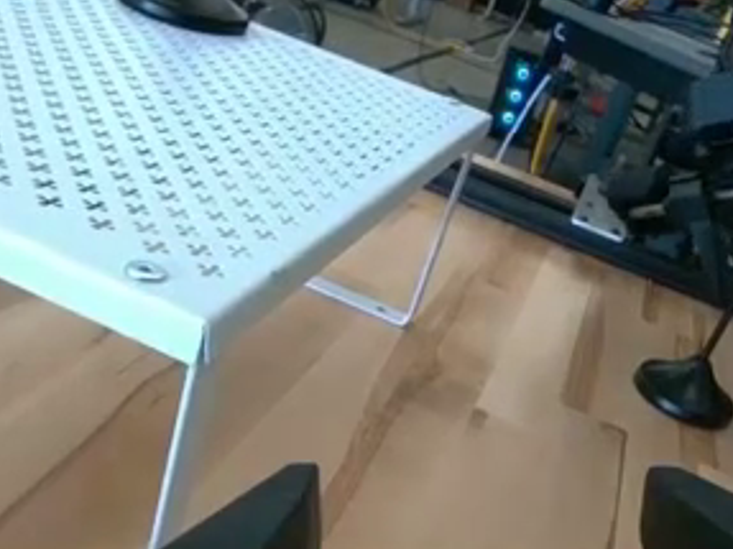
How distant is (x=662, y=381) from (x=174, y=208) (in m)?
0.416

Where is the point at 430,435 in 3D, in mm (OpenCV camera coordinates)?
(34, 86, 434)

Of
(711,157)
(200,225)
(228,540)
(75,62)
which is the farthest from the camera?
(711,157)

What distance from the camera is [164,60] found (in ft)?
1.196

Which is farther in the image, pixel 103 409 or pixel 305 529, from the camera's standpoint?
pixel 103 409

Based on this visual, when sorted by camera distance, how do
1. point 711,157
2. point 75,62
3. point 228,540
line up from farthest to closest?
point 711,157 > point 75,62 > point 228,540

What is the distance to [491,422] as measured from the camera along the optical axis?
45.8cm

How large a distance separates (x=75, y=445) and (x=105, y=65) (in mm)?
163

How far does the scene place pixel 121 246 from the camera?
21.8 cm

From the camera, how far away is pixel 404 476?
0.399 m

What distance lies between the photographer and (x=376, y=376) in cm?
46.1

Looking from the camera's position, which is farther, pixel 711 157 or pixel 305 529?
pixel 711 157

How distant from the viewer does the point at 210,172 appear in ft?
0.901

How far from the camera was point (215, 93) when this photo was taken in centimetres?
34.6

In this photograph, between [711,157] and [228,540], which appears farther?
[711,157]

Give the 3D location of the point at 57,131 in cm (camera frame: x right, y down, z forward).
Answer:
(-9.7, -4.4, 27.1)

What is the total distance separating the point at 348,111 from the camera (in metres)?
0.377

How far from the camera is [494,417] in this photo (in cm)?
46.2

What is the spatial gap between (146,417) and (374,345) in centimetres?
14.5

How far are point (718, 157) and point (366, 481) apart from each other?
31.9cm

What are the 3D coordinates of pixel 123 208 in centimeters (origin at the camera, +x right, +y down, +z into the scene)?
(-6.8, -1.8, 23.8)

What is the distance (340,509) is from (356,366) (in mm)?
113

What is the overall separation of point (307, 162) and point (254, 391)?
0.511ft
